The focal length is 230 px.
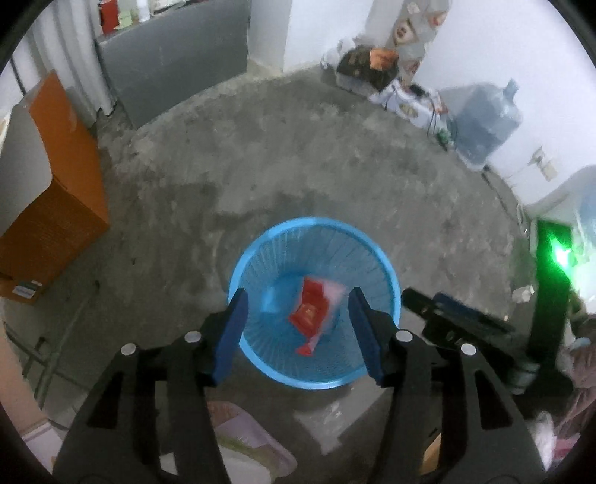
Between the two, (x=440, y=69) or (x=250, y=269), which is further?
(x=440, y=69)

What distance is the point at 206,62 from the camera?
2.090ft

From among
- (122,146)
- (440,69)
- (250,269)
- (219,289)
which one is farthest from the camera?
(440,69)

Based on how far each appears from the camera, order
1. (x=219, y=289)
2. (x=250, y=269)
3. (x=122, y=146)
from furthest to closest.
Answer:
1. (x=122, y=146)
2. (x=219, y=289)
3. (x=250, y=269)

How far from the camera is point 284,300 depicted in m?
0.48

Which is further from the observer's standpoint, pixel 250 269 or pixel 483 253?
pixel 483 253

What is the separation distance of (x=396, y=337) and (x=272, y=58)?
1.14m

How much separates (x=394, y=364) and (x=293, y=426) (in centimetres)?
51.5

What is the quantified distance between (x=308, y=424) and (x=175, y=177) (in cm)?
74.3

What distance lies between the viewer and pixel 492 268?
2.062 feet

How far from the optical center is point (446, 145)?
2.620ft

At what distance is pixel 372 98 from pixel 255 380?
109.8 cm

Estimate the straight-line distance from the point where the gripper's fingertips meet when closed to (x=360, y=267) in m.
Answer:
0.28

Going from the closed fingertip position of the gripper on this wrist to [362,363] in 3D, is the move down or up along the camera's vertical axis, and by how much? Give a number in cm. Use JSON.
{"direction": "down", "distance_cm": 15.2}

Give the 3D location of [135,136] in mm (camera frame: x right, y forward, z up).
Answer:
(-603, 623, 369)

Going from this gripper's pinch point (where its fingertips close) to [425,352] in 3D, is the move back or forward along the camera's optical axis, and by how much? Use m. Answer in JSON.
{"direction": "back", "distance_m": 0.064}

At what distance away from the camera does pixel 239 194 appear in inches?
23.13

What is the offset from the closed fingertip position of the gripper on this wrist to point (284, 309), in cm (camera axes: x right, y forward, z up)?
(-3.1, 34.4, -12.1)

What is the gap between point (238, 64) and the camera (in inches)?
29.89

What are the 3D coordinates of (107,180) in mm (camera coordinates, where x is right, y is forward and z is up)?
(-638, 545, 187)

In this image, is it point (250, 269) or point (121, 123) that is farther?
point (121, 123)

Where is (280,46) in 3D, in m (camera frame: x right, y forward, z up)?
(-0.080, 0.736, 0.824)

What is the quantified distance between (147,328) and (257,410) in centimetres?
32.1

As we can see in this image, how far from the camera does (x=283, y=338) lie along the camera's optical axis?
434 mm

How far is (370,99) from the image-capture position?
848 mm

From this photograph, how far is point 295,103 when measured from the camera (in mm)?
766

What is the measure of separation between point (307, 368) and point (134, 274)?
1.538 feet
